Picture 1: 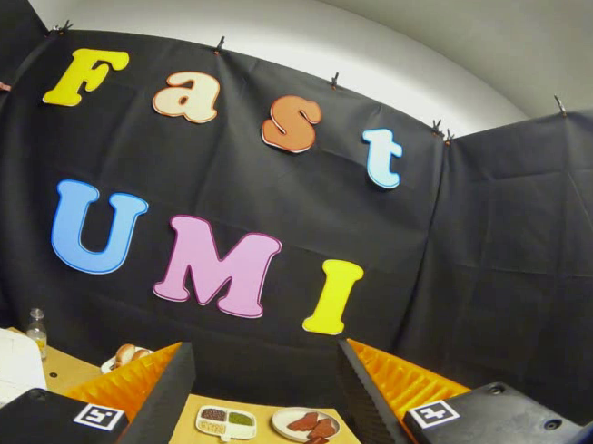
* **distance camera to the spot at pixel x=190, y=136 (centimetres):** 91.5
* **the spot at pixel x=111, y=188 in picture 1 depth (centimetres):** 78.9
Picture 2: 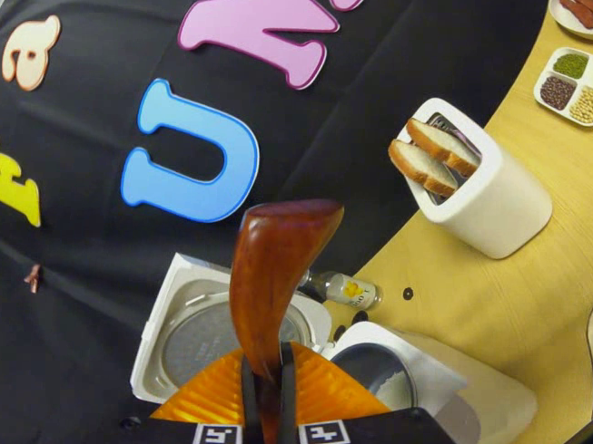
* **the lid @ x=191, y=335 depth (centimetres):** 28.6
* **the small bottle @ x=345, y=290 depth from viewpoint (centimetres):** 55.8
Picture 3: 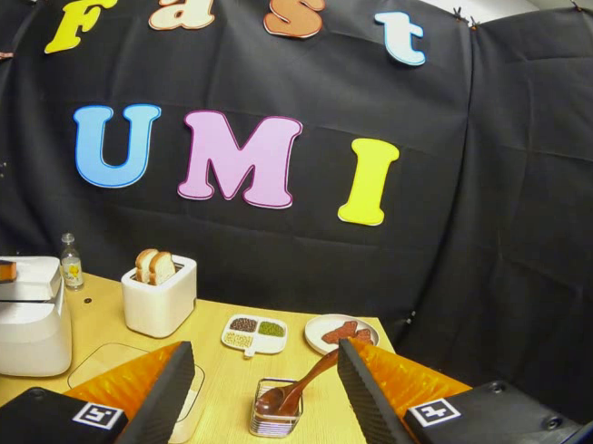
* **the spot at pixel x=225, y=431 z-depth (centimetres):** 35.5
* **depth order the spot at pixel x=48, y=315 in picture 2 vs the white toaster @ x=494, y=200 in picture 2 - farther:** spot at pixel x=48, y=315 in picture 2
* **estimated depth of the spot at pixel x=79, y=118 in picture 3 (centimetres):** 71.0
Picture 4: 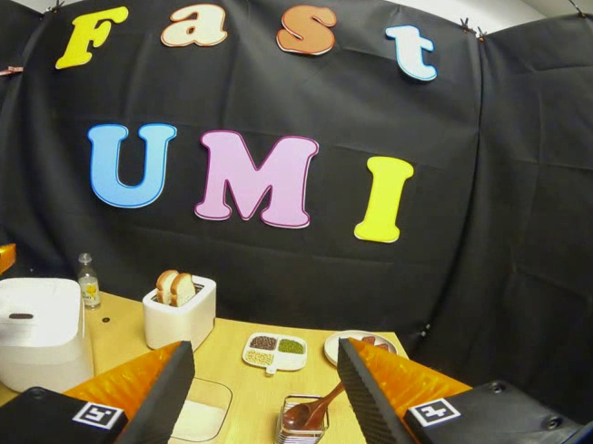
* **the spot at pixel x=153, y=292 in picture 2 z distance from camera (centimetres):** 73.7
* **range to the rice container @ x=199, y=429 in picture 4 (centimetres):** 35.2
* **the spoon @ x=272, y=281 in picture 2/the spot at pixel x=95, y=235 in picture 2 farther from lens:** spot at pixel x=95, y=235 in picture 2
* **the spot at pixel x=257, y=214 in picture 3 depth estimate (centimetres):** 87.0
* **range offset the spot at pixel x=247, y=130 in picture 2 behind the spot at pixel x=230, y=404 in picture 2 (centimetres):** 47.7
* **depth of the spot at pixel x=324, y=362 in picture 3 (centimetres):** 39.4
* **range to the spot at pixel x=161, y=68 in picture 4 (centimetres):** 76.5
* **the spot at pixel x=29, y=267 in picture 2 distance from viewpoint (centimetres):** 67.4
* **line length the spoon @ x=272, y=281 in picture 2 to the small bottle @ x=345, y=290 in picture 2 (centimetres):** 50.2
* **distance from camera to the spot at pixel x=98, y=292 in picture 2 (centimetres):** 72.7
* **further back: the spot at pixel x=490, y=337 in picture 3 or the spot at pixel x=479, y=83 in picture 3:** spot at pixel x=479, y=83 in picture 3
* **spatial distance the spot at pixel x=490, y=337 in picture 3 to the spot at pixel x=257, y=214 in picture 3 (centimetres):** 86.4
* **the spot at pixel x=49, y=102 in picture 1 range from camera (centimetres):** 66.9
